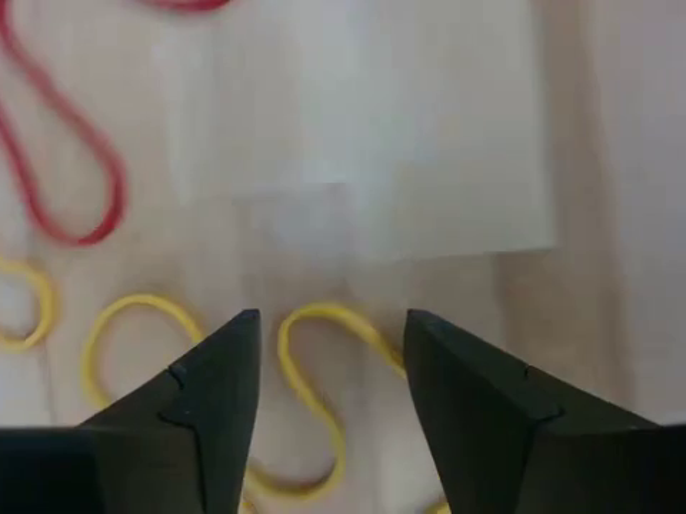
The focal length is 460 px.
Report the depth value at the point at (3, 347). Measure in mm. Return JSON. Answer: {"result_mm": 109}
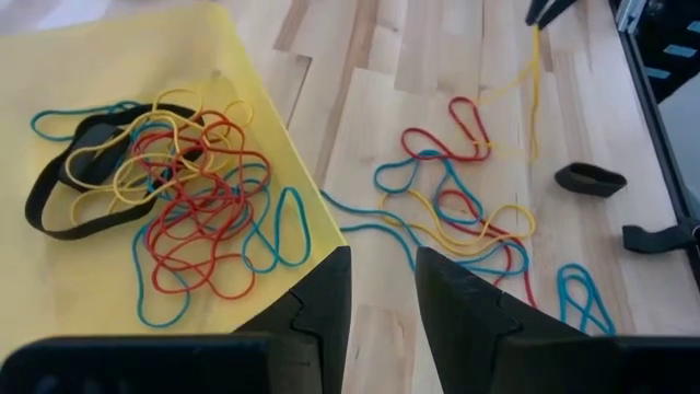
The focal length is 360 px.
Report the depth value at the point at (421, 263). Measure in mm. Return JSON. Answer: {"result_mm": 99}
